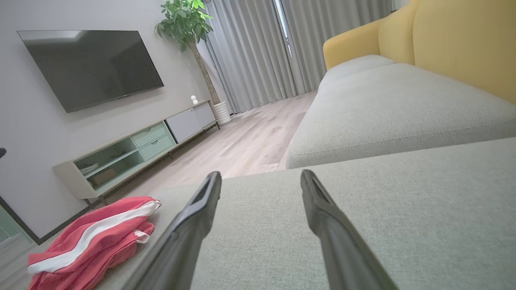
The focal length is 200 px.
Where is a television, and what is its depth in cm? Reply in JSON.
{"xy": [94, 63], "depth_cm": 194.6}
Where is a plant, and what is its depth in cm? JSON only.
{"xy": [183, 26], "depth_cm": 283.2}
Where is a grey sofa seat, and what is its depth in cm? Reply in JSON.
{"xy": [391, 109], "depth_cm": 54.6}
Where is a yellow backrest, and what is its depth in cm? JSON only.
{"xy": [465, 28], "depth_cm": 60.5}
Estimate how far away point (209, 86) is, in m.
3.263
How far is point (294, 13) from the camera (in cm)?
300.7
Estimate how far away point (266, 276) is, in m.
0.208
